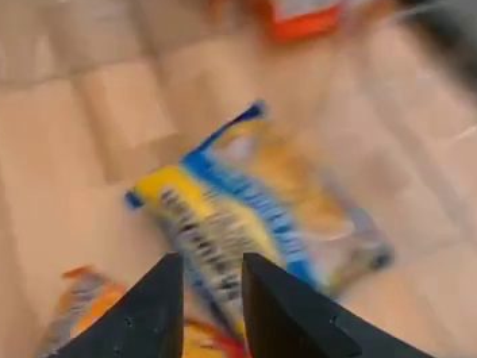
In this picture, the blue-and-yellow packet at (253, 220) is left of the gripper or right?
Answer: I'd say right.
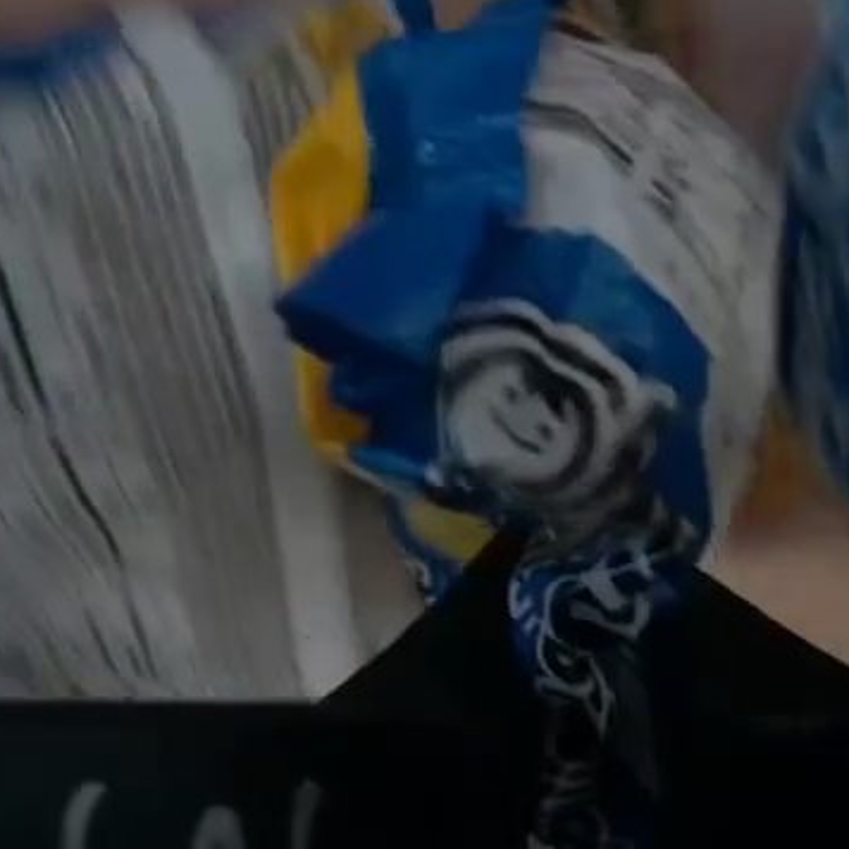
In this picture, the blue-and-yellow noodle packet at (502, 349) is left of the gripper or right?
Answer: I'd say left.
